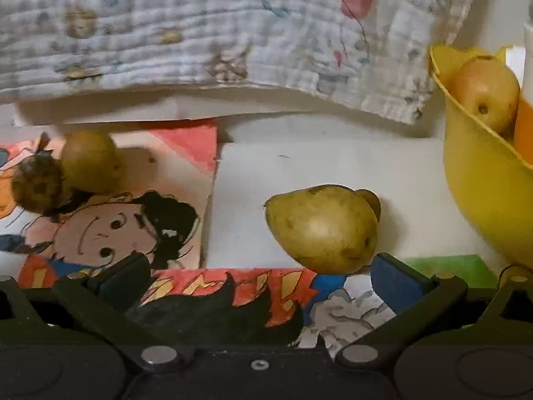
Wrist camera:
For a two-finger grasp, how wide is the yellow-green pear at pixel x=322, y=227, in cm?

6.4

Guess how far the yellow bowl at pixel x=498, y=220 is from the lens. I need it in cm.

17.5

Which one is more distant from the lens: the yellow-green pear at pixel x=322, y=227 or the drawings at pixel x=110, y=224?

drawings

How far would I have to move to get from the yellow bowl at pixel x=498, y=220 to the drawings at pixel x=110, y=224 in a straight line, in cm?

27.7

